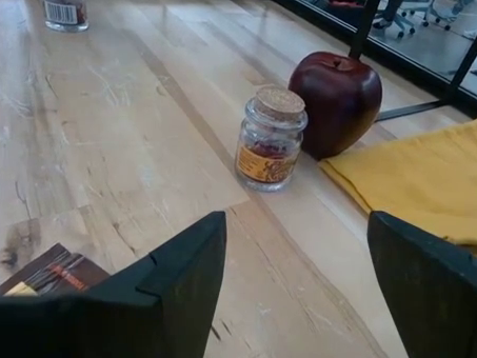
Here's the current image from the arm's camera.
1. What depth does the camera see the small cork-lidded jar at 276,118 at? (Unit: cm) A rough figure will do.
Estimated at 20 centimetres.
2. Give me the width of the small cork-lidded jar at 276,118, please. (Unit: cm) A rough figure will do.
Just about 4 centimetres.
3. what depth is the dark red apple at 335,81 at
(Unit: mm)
224 millimetres.
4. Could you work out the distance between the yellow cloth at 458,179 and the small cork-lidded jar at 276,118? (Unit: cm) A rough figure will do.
Around 17 centimetres, point to point.
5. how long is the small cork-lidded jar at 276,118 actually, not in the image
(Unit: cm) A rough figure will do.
Roughly 7 centimetres at its longest.
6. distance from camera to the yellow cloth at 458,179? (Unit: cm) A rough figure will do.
I'd estimate 28 centimetres.
